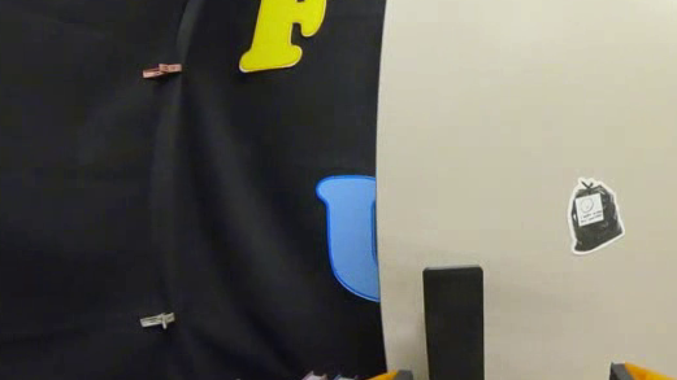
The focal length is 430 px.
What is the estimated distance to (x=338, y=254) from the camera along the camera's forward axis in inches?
36.31

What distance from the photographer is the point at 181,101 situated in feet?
3.558

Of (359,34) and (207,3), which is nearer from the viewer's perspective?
(359,34)

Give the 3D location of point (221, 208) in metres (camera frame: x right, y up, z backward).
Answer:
(-0.291, -0.048, -1.019)

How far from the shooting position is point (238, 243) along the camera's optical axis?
1.001m

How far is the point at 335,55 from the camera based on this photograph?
974 mm

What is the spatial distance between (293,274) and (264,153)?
0.324 metres

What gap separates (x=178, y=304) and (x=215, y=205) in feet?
1.062

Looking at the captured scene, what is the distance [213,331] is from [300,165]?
532 millimetres

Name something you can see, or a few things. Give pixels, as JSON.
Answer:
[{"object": "tall white shoe cabinet door", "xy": [578, 139]}, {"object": "black upright handle", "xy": [455, 359]}]

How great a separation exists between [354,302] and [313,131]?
1.454 feet

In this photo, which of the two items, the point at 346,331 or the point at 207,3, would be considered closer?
the point at 346,331

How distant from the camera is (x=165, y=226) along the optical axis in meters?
1.070

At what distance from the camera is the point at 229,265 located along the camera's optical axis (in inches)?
40.19

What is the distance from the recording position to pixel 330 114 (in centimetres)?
96.8

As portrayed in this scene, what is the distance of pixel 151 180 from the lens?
1.076m

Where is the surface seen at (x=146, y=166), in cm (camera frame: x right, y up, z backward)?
(-53.2, 6.8, -106.6)
